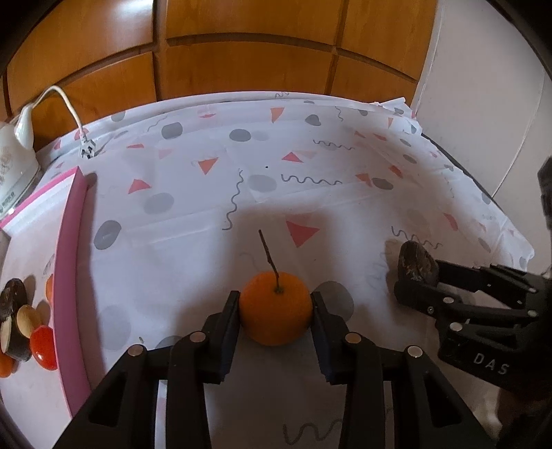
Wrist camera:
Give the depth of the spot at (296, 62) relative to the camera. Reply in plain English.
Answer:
The camera sees the spot at (296, 62) at a depth of 34 centimeters.
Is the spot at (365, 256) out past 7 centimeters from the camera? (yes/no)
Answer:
yes
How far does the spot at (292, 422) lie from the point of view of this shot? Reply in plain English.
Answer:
Relative to the camera, the spot at (292, 422) sits at a depth of 8 centimeters.
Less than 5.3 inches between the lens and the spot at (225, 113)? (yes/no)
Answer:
no
